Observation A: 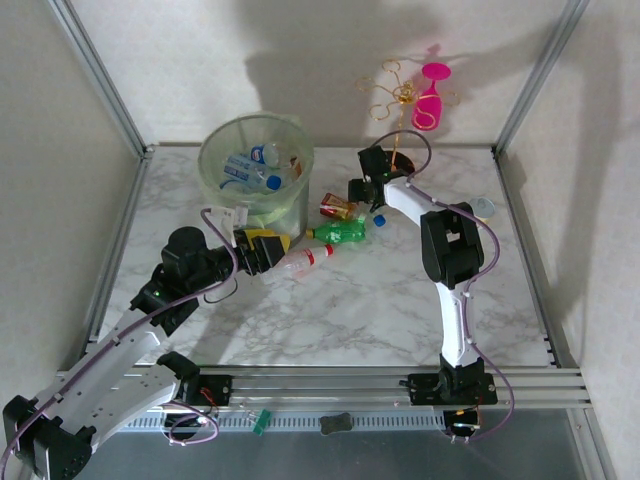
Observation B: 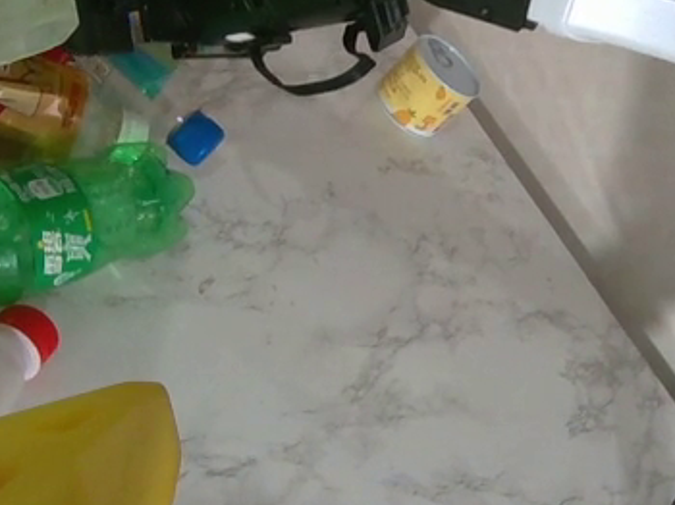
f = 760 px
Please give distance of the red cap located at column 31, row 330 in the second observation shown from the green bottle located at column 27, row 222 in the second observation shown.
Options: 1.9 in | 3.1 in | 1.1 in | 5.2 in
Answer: 1.9 in
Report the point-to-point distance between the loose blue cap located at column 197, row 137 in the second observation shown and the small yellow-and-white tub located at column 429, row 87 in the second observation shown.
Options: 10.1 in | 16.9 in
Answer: 10.1 in
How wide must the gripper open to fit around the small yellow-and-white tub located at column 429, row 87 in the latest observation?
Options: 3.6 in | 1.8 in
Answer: 3.6 in
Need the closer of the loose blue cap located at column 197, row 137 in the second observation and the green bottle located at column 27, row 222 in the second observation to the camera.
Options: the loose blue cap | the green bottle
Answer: the green bottle
